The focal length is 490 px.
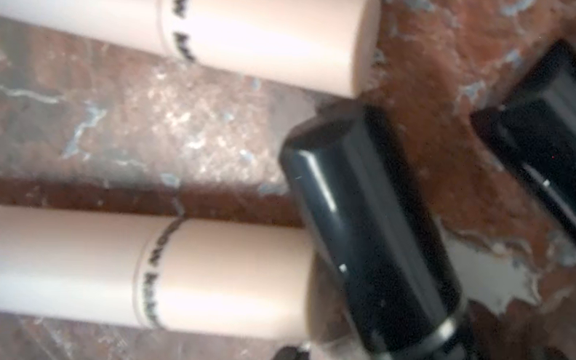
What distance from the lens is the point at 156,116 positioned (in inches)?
4.28

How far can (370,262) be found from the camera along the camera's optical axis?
0.261ft

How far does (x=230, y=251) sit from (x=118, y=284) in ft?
0.07

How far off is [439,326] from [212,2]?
0.193 ft

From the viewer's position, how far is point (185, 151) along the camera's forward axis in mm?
109

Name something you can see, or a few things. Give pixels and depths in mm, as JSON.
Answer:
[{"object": "black lipstick", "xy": [377, 222], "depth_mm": 78}]

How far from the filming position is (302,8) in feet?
0.24

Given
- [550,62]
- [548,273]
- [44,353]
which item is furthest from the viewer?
[44,353]

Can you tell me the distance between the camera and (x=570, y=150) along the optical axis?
0.06 metres

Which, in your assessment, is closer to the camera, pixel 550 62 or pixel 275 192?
pixel 550 62

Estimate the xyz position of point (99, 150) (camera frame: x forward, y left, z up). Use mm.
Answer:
(116, 37, 7)

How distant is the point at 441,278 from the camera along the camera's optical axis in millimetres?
79

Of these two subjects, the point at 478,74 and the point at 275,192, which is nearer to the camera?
the point at 478,74

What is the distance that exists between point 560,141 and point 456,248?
3.6 centimetres

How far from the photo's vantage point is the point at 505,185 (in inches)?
3.43

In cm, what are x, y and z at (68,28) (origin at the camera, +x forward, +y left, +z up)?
(9.2, 3.5, 2.5)

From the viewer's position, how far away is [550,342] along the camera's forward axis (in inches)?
3.73

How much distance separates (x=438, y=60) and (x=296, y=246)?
0.132 ft
